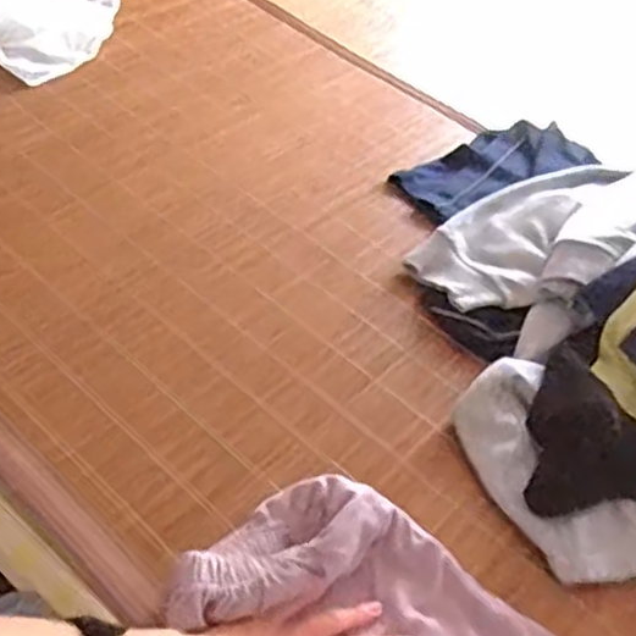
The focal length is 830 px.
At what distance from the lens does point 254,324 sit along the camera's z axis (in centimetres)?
75.4

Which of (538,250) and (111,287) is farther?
(538,250)

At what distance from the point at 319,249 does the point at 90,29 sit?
17.37 inches

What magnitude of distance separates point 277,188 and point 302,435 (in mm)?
314

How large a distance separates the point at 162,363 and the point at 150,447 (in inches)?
3.28

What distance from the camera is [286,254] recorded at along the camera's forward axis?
825 millimetres

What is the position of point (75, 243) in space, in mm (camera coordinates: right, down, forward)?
(-228, -70, 757)

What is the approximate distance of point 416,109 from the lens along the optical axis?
1059mm

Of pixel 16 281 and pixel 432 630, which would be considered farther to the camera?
pixel 16 281

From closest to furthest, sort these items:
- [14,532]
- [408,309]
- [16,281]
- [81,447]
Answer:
[14,532]
[81,447]
[16,281]
[408,309]

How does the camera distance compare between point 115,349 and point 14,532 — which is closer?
point 14,532

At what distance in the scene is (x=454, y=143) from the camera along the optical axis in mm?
1034

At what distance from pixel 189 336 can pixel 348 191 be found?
28.7 cm

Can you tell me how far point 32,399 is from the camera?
637mm

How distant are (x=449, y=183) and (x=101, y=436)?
509mm

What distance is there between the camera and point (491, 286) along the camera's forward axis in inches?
32.11

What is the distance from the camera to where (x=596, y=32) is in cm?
137.3

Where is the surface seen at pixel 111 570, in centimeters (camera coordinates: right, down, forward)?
(-14.5, 17.7, 57.9)

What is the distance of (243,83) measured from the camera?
101.7 cm

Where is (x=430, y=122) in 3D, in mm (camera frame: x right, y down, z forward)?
(134, -241, 1048)

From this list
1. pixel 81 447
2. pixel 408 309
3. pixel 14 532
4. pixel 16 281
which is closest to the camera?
pixel 14 532

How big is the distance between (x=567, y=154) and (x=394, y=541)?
0.597 metres

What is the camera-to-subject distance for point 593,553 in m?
0.668
